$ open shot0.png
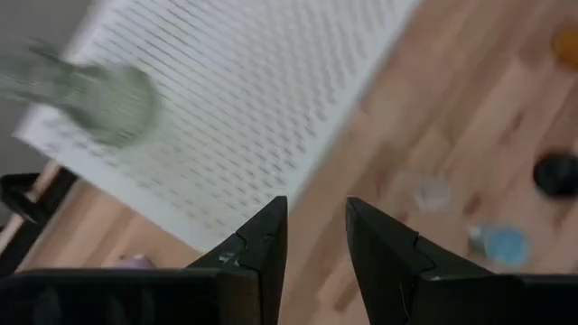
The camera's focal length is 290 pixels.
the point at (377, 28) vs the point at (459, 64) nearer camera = The point at (377, 28)
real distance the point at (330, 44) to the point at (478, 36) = 0.282 metres
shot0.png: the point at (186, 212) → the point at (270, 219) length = 0.183 metres
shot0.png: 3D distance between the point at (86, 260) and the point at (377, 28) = 0.460 metres
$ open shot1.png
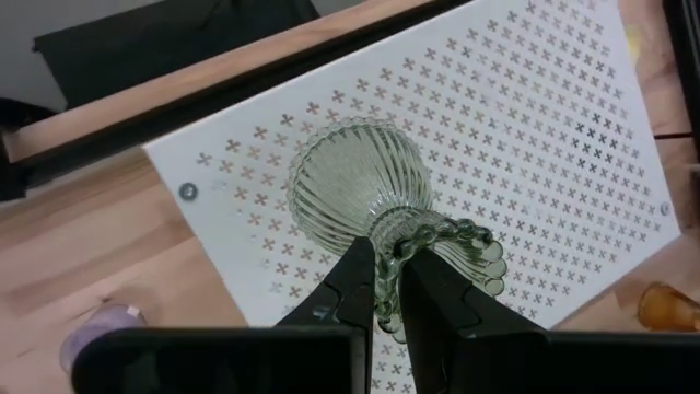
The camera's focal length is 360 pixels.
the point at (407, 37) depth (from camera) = 0.205 metres
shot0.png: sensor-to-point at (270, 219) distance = 0.084 metres
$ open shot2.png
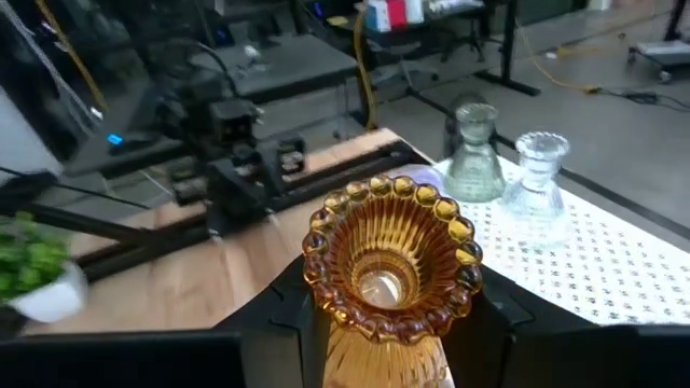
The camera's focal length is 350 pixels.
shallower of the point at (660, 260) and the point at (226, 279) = The point at (660, 260)
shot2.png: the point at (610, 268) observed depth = 0.283 metres
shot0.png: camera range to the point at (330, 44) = 0.247 metres
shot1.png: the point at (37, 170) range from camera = 0.279 metres
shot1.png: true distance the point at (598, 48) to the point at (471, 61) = 0.102 metres
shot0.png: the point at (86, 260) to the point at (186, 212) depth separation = 0.154 metres
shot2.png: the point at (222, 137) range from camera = 0.439 metres
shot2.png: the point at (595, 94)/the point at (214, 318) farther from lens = The point at (595, 94)
